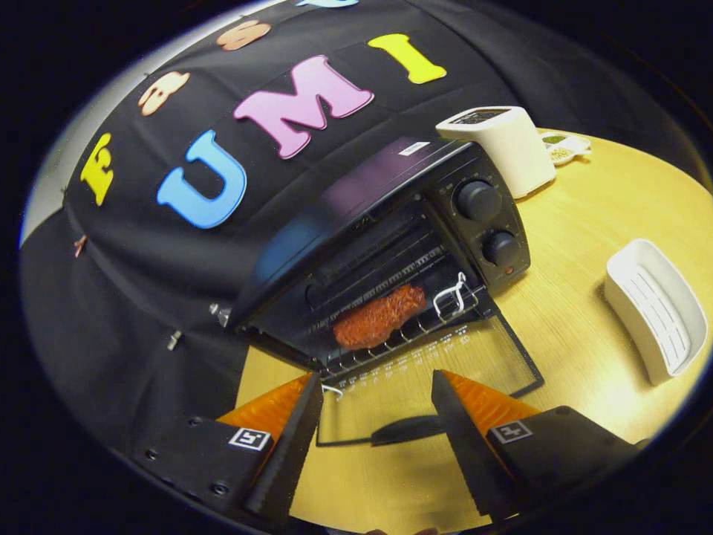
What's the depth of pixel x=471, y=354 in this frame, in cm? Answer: Approximately 22.5 centimeters.
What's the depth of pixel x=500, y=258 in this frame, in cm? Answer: Approximately 18.8 centimeters.
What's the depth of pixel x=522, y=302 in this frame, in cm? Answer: Approximately 22.4 centimeters.
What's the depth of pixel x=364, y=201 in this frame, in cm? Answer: Approximately 18.6 centimeters.
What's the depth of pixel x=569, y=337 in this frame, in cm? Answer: Approximately 15.5 centimeters.
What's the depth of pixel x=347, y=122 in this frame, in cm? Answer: Approximately 61.0 centimeters.
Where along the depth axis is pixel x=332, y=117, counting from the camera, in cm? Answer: About 59.8 centimeters.
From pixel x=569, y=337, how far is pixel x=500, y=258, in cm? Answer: About 11.9 centimeters apart.
